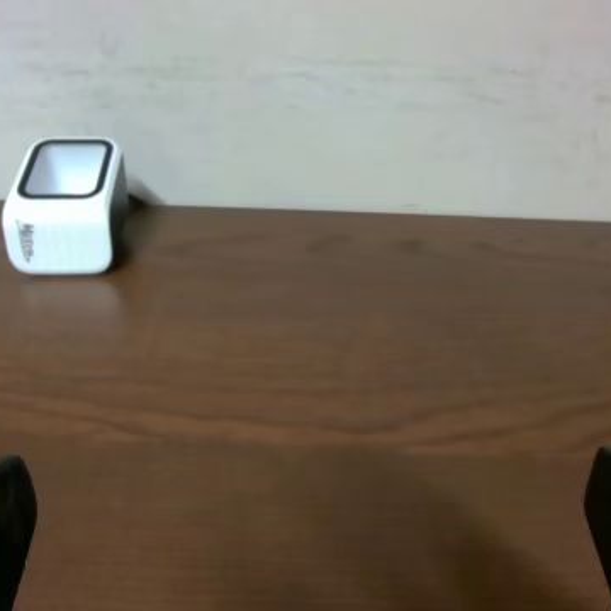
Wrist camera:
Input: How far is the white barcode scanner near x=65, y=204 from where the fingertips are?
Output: Around 0.421 metres to the white barcode scanner near x=65, y=204.
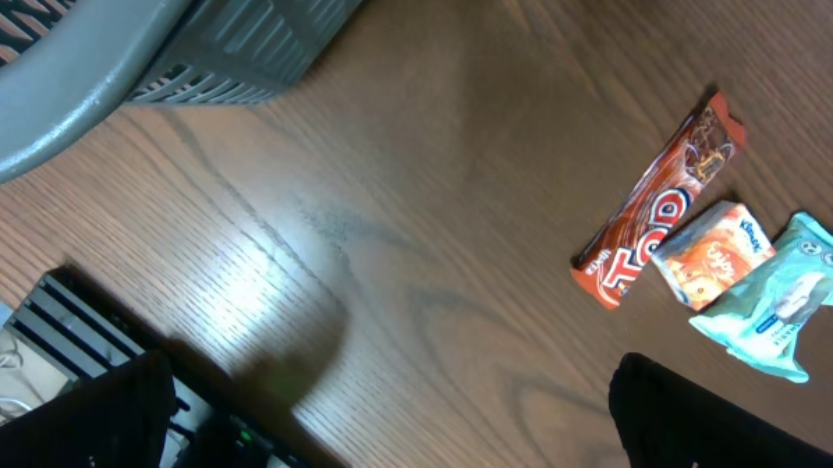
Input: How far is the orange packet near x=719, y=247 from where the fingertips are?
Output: Around 0.342 metres to the orange packet near x=719, y=247.
